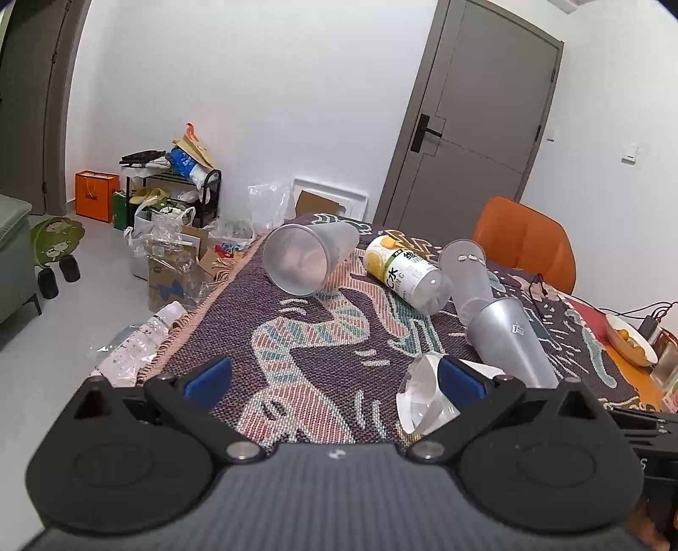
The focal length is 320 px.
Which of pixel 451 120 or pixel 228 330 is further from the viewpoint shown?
pixel 451 120

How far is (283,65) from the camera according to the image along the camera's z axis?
1.44 meters

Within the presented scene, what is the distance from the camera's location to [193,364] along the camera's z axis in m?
0.24

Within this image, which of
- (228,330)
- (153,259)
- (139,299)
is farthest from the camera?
(139,299)

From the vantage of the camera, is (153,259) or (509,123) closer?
(153,259)

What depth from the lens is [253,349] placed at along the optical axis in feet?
0.91

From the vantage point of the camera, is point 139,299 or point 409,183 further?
point 409,183

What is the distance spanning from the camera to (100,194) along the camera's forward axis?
1.70 m

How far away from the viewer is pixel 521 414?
3.18 inches

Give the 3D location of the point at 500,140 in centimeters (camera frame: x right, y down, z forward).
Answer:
(97.6, -84.4, 155.3)

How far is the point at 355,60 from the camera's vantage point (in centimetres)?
141.6

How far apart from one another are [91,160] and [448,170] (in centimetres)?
247.4

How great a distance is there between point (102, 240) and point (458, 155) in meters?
2.27

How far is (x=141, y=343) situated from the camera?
57.4cm

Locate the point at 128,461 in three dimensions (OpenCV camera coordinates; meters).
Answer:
(-0.042, 0.036, 0.046)

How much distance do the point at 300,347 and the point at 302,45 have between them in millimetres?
1752

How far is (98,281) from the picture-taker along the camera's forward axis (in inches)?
51.75

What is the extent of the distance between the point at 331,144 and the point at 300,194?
1.122 ft

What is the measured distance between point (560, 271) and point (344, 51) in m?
1.51

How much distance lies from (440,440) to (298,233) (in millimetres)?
303

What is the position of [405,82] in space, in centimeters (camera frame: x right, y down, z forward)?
(38.0, -110.6, 145.6)

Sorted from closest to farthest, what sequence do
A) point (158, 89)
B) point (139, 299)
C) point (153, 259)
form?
point (153, 259)
point (139, 299)
point (158, 89)

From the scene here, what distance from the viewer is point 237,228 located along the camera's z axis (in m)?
1.70
